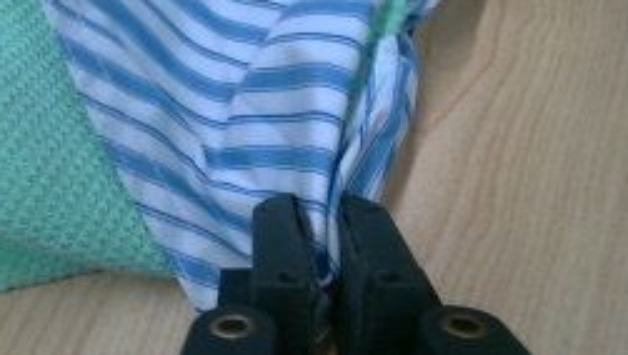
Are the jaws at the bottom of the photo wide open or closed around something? Closed around something
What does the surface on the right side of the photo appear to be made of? It appears to be made of wood or a wood-effect material.
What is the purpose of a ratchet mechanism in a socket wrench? It allows the wrench to turn a fastener in one direction while swinging back freely in the other.
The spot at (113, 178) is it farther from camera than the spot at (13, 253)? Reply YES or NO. NO
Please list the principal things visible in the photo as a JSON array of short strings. ["blue and white striped fabric", "green textured fabric", "black gripper fingers", "light brown wood-grain surface"]
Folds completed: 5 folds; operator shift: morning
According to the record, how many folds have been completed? 5 folds
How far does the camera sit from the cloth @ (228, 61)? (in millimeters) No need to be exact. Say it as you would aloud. One hundred twenty millimetres
